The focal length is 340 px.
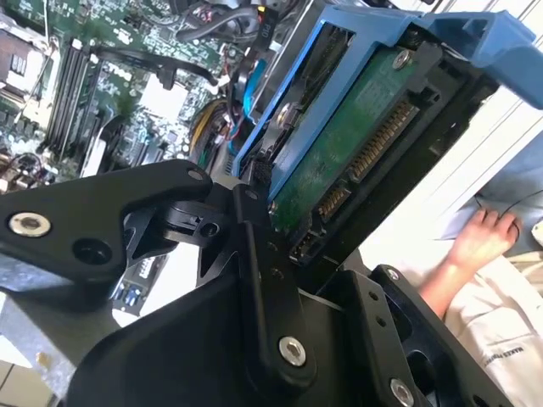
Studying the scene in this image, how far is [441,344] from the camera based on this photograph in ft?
0.30

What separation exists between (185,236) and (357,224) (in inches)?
2.08

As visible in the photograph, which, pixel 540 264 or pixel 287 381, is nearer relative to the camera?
pixel 287 381

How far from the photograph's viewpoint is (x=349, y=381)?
0.240 ft

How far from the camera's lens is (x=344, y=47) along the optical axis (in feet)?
0.43

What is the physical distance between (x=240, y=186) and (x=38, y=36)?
0.38 metres

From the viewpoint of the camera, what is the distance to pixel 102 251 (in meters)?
0.07

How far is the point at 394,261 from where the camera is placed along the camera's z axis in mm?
568

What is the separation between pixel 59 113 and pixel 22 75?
0.173 ft

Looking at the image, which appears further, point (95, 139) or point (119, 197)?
point (95, 139)

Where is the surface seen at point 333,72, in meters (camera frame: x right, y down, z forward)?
(0.025, -0.052, 0.132)

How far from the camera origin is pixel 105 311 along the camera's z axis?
67 millimetres

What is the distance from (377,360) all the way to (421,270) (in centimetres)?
76.9

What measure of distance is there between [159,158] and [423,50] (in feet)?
1.28

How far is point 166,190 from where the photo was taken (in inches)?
3.64

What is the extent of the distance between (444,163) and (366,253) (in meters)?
0.19

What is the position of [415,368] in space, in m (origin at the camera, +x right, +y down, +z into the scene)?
(0.042, 0.049, 0.098)

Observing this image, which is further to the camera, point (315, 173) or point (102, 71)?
point (102, 71)

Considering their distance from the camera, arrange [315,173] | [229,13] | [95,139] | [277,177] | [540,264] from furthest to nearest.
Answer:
[540,264], [95,139], [229,13], [277,177], [315,173]

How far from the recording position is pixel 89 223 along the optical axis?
70 millimetres

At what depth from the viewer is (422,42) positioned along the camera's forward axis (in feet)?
0.29

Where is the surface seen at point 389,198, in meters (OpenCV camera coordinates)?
(0.033, -0.001, 0.093)

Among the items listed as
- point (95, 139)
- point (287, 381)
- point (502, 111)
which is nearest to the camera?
point (287, 381)
